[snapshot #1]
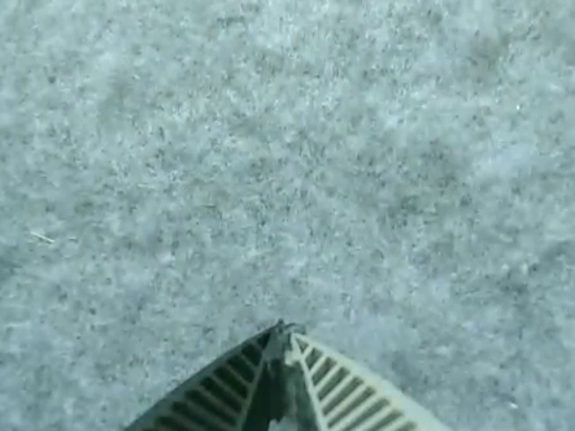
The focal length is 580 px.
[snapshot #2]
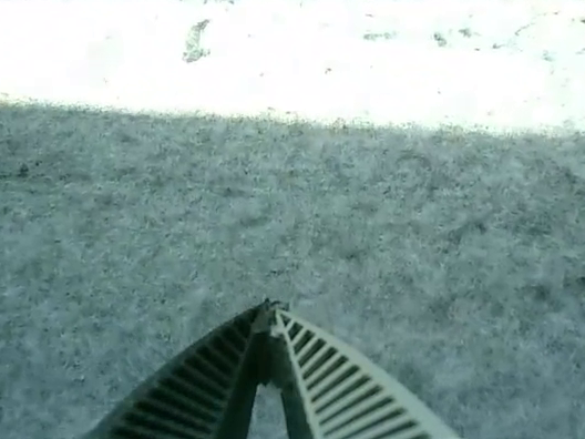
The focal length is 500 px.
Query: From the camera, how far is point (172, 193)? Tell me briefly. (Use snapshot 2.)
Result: The distance between the lens and point (172, 193) is 21.5 cm.
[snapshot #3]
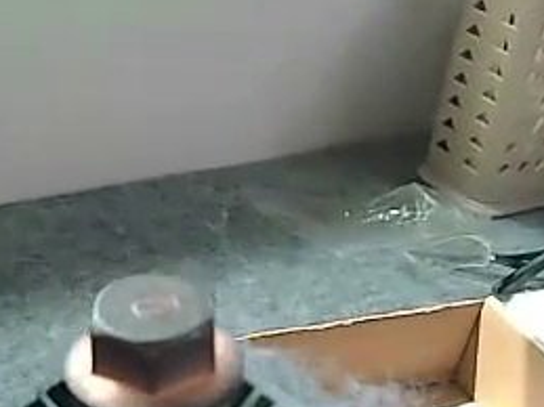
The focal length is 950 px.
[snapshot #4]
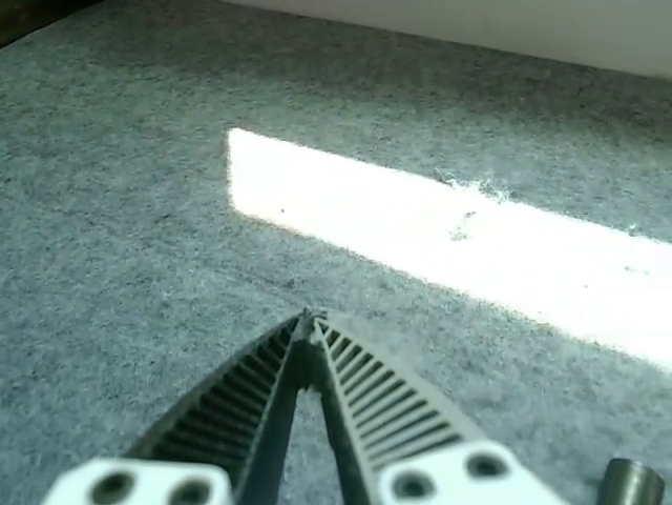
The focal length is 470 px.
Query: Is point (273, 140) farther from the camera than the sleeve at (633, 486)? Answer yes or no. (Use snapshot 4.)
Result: Yes.
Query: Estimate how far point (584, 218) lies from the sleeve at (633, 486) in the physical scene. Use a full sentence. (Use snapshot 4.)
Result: The real-world distance between the sleeve at (633, 486) and point (584, 218) is approximately 14.8 cm.
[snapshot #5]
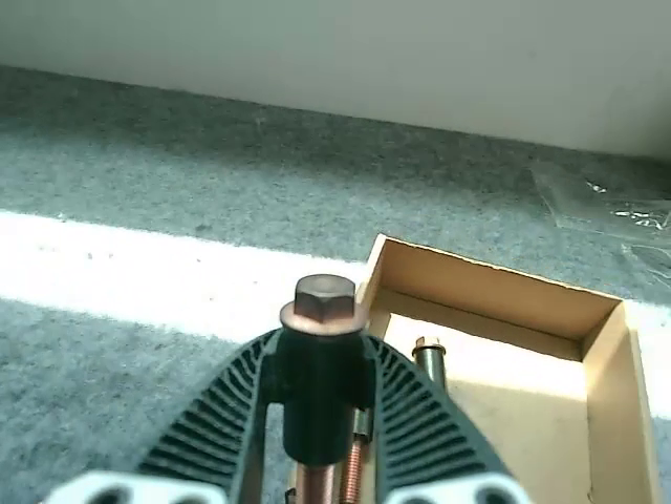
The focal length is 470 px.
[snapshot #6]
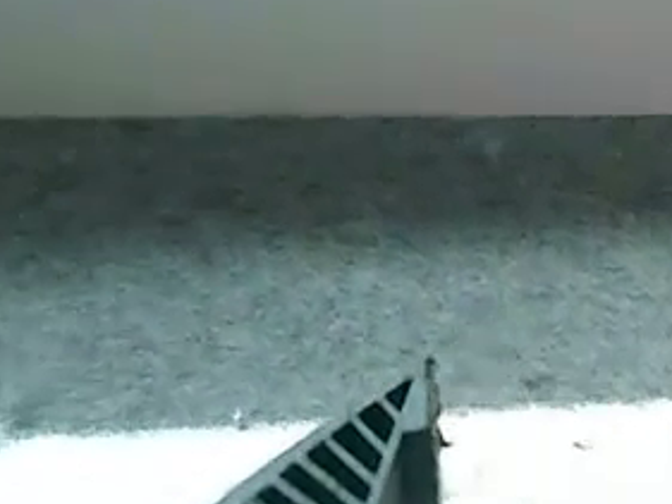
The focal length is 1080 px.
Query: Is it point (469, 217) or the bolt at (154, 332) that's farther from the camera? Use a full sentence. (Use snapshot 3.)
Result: Comparing how far point (469, 217) and the bolt at (154, 332) are from the camera, the farther is point (469, 217).
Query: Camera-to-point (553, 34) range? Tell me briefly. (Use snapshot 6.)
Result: Point (553, 34) sits 47.4 cm from the camera.
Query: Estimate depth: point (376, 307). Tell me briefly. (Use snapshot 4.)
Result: Looking through the camera, point (376, 307) is about 22.5 cm away.
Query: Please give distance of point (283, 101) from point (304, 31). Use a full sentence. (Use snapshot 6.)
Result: A string stretched from point (283, 101) to point (304, 31) would measure 3.5 cm.
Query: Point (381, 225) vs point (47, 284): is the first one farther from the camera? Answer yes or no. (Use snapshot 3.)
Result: Yes.
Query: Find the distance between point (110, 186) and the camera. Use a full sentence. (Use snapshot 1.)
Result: Judging by eye, point (110, 186) is 14.5 cm from the camera.
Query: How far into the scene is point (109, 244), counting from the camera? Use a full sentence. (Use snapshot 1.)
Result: The estimated depth of point (109, 244) from the camera is 14.3 cm.
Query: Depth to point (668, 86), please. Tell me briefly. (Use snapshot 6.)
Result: Measured from the camera, point (668, 86) is 49.5 cm away.
